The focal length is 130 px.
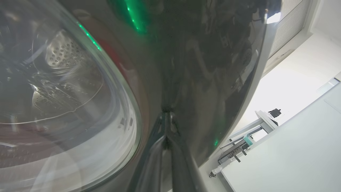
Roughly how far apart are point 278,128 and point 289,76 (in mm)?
1444

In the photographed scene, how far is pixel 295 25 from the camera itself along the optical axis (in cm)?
181.6

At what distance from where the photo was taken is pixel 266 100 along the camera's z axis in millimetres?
2116

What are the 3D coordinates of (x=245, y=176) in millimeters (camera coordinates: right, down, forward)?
(691, 688, 1169)

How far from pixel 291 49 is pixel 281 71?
408 mm

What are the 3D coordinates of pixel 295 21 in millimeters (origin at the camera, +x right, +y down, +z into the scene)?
(1818, -1176, 1761)

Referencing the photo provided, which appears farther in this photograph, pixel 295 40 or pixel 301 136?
pixel 295 40

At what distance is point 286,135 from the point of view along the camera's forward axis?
1046mm

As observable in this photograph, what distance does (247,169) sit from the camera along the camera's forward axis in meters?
1.170

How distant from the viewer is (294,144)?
39.13 inches

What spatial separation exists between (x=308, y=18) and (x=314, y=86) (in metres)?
1.059

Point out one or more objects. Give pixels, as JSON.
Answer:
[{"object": "steel drum", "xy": [61, 53]}]

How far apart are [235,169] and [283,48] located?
224.4 cm

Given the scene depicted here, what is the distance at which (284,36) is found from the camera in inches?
75.39

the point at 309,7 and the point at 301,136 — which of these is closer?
the point at 301,136

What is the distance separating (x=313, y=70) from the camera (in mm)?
1763

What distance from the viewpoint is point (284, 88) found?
1.976 metres

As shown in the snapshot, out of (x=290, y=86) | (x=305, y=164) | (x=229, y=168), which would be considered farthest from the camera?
(x=290, y=86)
